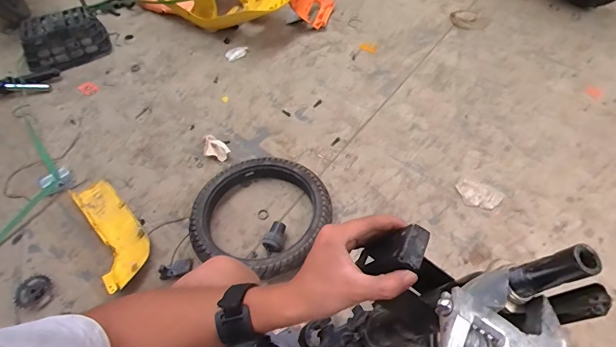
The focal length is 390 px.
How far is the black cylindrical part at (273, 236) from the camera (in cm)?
97.8
